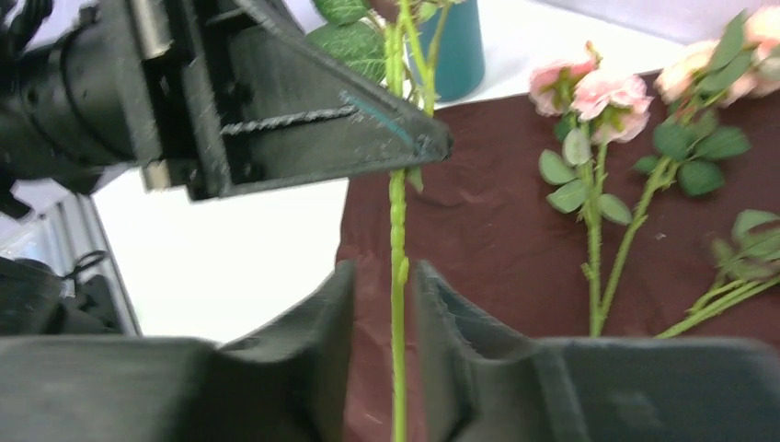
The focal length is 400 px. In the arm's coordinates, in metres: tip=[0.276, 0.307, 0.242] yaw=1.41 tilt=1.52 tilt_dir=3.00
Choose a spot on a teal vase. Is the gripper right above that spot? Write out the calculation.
Teal vase: at (462, 52)
Where the gripper would land: (451, 400)
Error right in the picture ≈ 0.053 m
Error up in the picture ≈ 0.352 m
Picture right, in the arm's axes = (cos(yaw), sin(yaw)) = (cos(1.41), sin(1.41)) = (0.160, 0.987)
Picture up, in the arm's axes = (-sin(yaw), cos(yaw)) = (-0.987, 0.160)
Move = error right × picture right + error up × picture up = 0.053 × (0.160, 0.987) + 0.352 × (-0.987, 0.160) = (-0.339, 0.109) m
New position = tip + move = (0.276, 0.307) + (-0.339, 0.109) = (-0.063, 0.416) m
Distance to move = √((-0.339)² + 0.109²) = 0.356 m
Lined up (within 0.02 m)? 0.356 ≥ 0.02, so no
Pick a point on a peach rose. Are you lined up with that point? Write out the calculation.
Peach rose: at (613, 91)
Where the gripper would land: (451, 400)
Error right in the picture ≈ 0.191 m
Error up in the picture ≈ 0.263 m
Picture right, in the arm's axes = (cos(yaw), sin(yaw)) = (cos(1.41), sin(1.41)) = (0.160, 0.987)
Picture up, in the arm's axes = (-sin(yaw), cos(yaw)) = (-0.987, 0.160)
Move = error right × picture right + error up × picture up = 0.191 × (0.160, 0.987) + 0.263 × (-0.987, 0.160) = (-0.229, 0.231) m
New position = tip + move = (0.276, 0.307) + (-0.229, 0.231) = (0.047, 0.538) m
Distance to move = √((-0.229)² + 0.231²) = 0.325 m
Lined up (within 0.02 m)? 0.325 ≥ 0.02, so no
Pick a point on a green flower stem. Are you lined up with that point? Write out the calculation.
Green flower stem: at (661, 175)
Where the gripper would land: (451, 400)
Error right in the picture ≈ 0.218 m
Error up in the picture ≈ 0.182 m
Picture right, in the arm's axes = (cos(yaw), sin(yaw)) = (cos(1.41), sin(1.41)) = (0.160, 0.987)
Picture up, in the arm's axes = (-sin(yaw), cos(yaw)) = (-0.987, 0.160)
Move = error right × picture right + error up × picture up = 0.218 × (0.160, 0.987) + 0.182 × (-0.987, 0.160) = (-0.145, 0.244) m
New position = tip + move = (0.276, 0.307) + (-0.145, 0.244) = (0.131, 0.551) m
Distance to move = √((-0.145)² + 0.244²) = 0.284 m
Lined up (within 0.02 m)? 0.284 ≥ 0.02, so no
